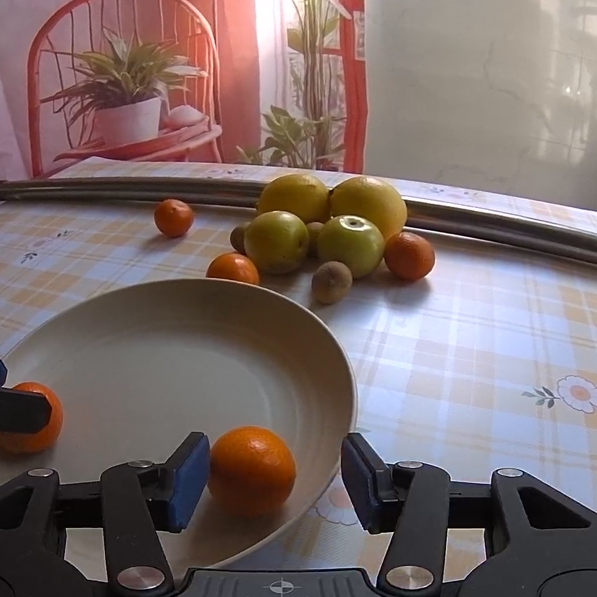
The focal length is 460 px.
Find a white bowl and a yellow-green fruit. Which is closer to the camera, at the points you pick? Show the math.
White bowl: at (149, 363), depth ≈ 26.2 cm
Yellow-green fruit: at (370, 197), depth ≈ 33.6 cm
Compare the depths: 26.2 < 33.6
Answer: white bowl
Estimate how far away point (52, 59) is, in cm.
63.5
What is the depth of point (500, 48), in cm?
104.5
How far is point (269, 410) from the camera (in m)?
0.23
